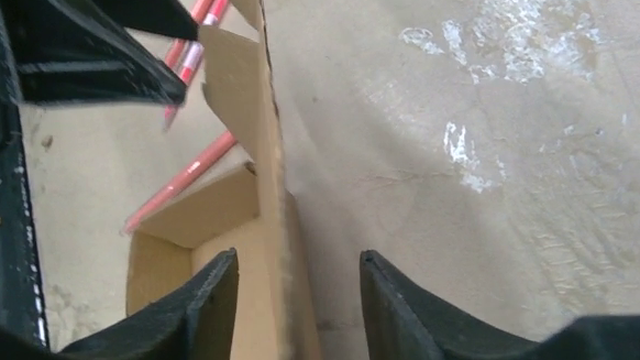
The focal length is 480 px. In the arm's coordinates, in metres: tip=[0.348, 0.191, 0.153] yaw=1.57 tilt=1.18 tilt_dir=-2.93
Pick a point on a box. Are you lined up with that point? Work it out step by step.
Box: pixel (233, 213)
Spot straight below the gripper: (416, 315)
Offset right in the image: about -0.112 m
Offset up in the image: about 0.070 m
Image right, in the arm's axes = (cos(yaw), sin(yaw)) = (cos(1.57), sin(1.57)) = (0.001, 1.000)
Image up, in the arm's axes = (-sin(yaw), cos(yaw)) = (-1.000, 0.001)
Move = offset right * image right + offset up * image up = -0.112 * (0.001, 1.000) + 0.070 * (-1.000, 0.001) = (-0.070, -0.112) m
Goal = tip + move = (0.348, 0.191) + (-0.070, -0.112) = (0.278, 0.079) m
Length of the move = sqrt((-0.070)^2 + (-0.112)^2) = 0.132 m
Lined up (within 0.02 m)? 0.132 >= 0.02, so no
